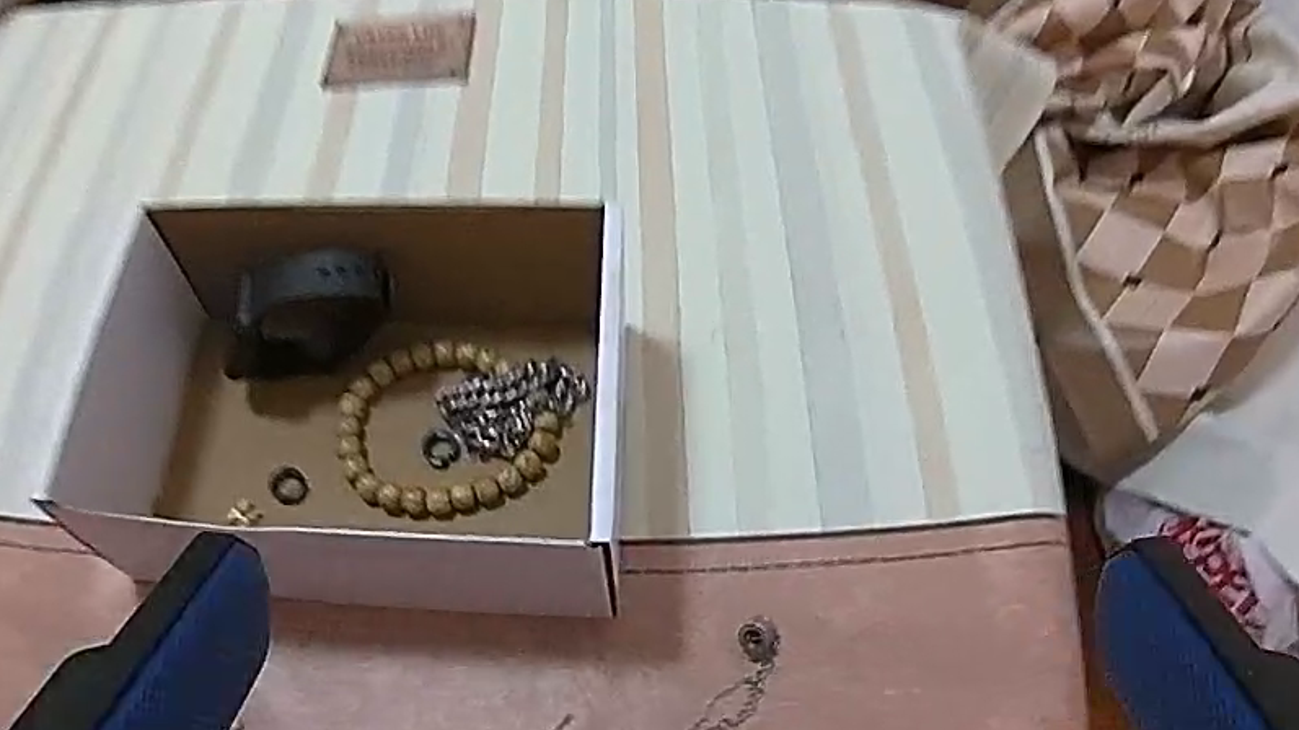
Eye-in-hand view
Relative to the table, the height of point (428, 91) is 0.0 centimetres.
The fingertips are 19.9 centimetres off the table.
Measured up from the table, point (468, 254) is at 4.6 centimetres.
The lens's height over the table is 32.3 centimetres.
